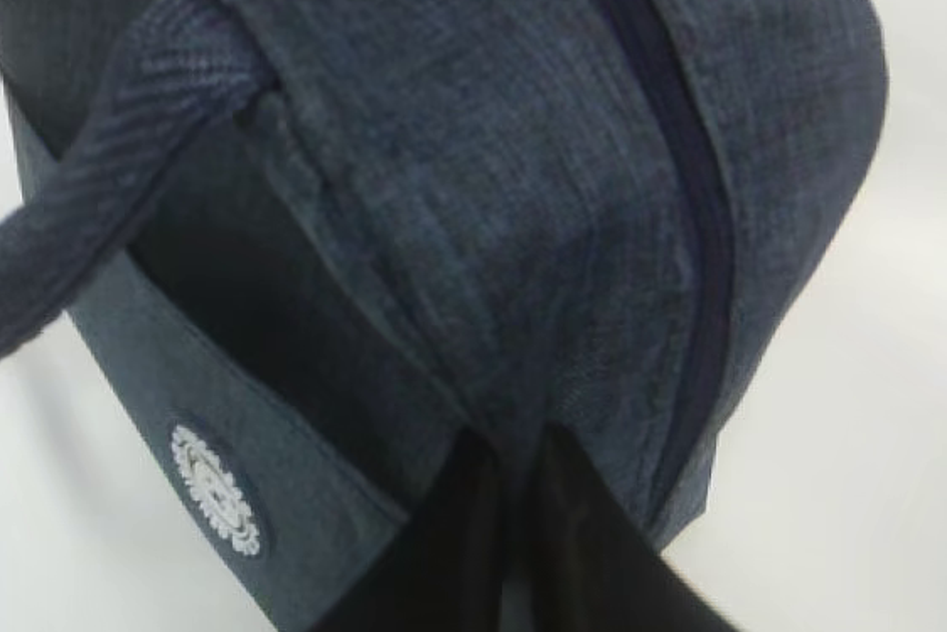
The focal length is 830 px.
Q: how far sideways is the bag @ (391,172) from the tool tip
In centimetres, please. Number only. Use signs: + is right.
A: -1.6
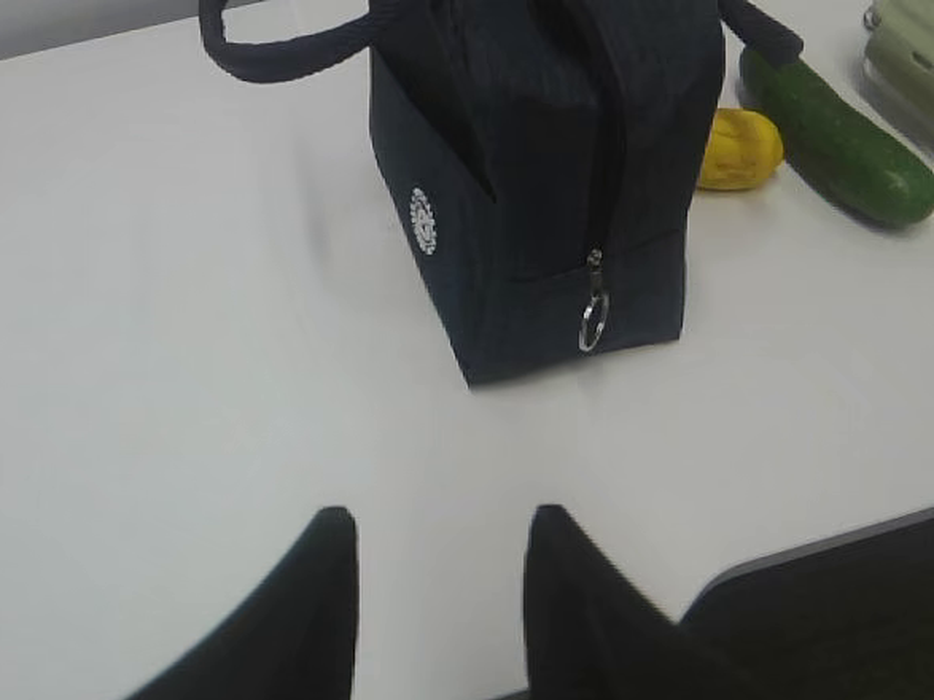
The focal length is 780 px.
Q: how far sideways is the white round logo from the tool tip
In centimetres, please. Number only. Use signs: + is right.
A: -0.5
